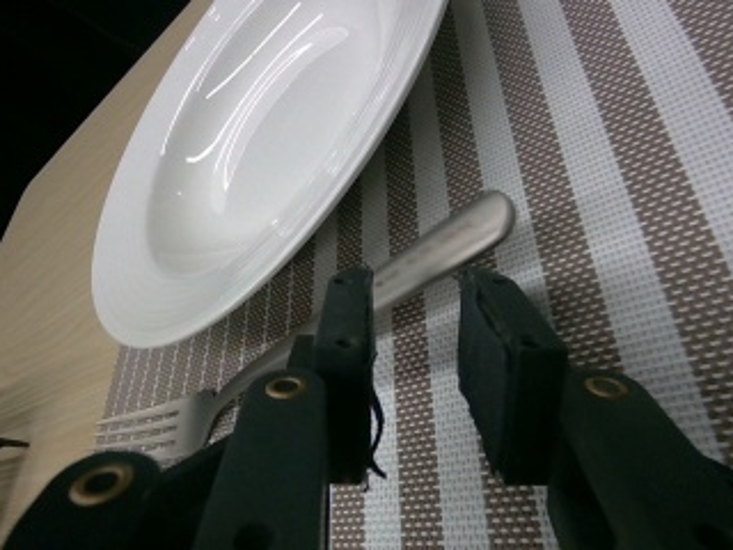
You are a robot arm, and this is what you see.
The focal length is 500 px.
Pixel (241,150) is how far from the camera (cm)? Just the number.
24.6
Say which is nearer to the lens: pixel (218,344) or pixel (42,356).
pixel (218,344)
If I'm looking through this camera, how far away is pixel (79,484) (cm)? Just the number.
5.7
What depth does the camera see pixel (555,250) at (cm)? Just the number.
11.7
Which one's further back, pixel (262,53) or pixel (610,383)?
pixel (262,53)
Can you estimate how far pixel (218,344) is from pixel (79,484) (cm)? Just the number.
14.7
